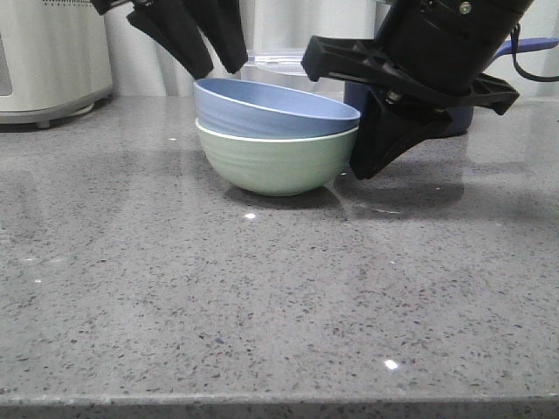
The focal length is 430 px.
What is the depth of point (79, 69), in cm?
57.0
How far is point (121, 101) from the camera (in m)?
0.75
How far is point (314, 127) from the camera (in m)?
0.29
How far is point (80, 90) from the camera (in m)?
0.58
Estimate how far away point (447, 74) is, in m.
0.25
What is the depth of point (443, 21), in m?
0.23
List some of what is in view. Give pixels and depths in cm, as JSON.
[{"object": "cream toaster", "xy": [55, 63], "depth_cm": 51.7}]
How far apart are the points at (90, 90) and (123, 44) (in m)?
0.15
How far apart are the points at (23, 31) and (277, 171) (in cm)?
37.5
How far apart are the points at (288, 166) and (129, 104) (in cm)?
55.0
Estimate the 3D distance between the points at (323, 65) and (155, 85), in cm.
57.2
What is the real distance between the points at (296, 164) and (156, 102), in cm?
52.7
